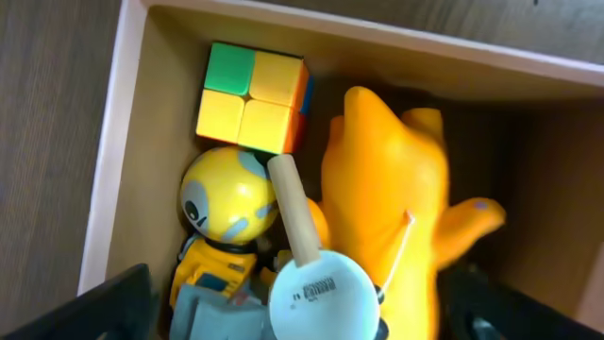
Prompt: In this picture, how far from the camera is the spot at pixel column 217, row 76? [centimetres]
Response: 16.2 centimetres

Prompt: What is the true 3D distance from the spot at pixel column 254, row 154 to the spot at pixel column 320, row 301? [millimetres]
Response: 85 millimetres

